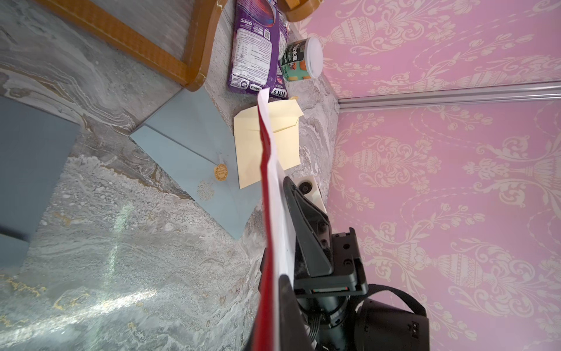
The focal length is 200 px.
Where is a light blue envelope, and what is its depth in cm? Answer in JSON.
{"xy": [185, 137], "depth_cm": 25.0}
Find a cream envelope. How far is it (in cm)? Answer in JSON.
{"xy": [285, 112], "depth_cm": 40.9}
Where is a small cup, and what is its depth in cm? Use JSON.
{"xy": [302, 57], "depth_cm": 36.7}
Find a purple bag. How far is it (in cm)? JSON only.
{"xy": [260, 29], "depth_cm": 30.0}
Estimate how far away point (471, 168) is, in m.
0.578
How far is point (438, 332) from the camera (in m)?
0.568
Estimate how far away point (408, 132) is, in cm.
67.5
